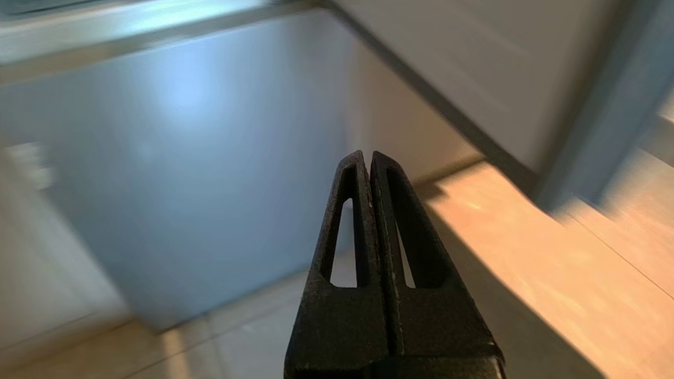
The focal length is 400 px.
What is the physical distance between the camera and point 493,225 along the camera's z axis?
1334 millimetres

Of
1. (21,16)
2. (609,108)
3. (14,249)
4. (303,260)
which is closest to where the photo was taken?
(609,108)

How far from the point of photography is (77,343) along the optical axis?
1.10 metres

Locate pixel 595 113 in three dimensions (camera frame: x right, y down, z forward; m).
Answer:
(0.193, -0.057, 0.304)

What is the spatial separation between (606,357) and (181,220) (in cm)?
109.9

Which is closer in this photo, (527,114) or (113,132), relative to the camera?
(527,114)

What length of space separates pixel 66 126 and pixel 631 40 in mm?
732

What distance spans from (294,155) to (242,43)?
29.0 centimetres

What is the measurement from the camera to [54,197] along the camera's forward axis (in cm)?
71.4

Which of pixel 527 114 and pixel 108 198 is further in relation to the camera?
pixel 108 198

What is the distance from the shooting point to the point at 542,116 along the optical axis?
0.34m

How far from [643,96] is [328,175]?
2.401 ft

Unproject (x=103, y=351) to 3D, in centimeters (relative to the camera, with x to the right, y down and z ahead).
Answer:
(-61.7, 42.7, 108.6)

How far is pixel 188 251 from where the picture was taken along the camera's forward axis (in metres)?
0.95

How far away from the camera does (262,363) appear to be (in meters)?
1.06

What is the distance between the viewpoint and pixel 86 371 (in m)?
1.05

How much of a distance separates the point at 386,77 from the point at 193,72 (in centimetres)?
42.2

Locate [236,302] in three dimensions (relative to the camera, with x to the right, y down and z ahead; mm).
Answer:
(-287, 320, 1174)

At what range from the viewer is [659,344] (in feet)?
3.54

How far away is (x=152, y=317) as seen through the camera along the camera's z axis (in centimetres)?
105.3

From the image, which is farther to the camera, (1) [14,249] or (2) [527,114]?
(1) [14,249]

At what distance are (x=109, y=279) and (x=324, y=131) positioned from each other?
0.58 metres

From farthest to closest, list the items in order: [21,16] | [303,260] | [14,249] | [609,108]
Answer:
[303,260]
[14,249]
[21,16]
[609,108]
